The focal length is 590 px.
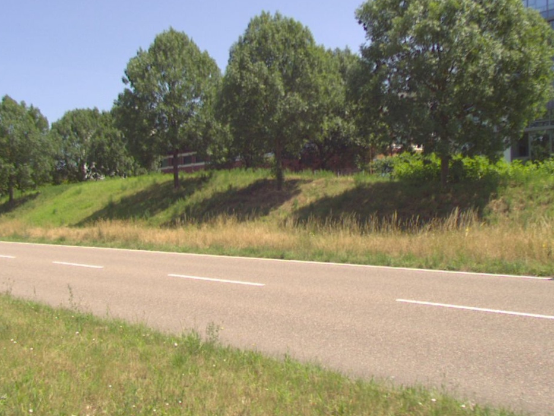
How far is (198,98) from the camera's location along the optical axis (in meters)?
36.5

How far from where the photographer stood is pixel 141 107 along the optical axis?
1457 inches

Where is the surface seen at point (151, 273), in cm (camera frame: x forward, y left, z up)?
(1416, 303, -153)

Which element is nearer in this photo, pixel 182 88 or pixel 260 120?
pixel 260 120

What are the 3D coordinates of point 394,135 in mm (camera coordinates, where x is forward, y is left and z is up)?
(24119, -4720, 2821)

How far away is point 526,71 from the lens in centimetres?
2228

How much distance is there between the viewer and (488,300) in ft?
30.3

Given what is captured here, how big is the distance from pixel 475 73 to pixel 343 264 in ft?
34.6

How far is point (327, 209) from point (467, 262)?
49.1 feet

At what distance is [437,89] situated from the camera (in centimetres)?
2590

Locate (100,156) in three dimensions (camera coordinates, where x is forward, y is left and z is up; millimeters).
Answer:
(59440, 18064, 5053)

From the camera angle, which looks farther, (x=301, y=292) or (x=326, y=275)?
(x=326, y=275)

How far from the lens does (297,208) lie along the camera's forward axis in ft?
97.1

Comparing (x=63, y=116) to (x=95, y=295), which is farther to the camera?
(x=63, y=116)

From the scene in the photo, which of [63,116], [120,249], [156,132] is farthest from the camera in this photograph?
[63,116]

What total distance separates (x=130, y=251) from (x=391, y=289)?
1331 centimetres

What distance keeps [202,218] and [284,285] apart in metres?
21.9

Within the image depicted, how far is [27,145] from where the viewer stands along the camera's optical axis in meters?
61.5

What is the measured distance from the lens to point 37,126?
58.1 meters

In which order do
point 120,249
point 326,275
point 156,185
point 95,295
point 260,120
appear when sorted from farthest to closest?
1. point 156,185
2. point 260,120
3. point 120,249
4. point 326,275
5. point 95,295

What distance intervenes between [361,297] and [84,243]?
765 inches

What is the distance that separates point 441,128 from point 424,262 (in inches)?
399

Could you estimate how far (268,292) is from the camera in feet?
34.5
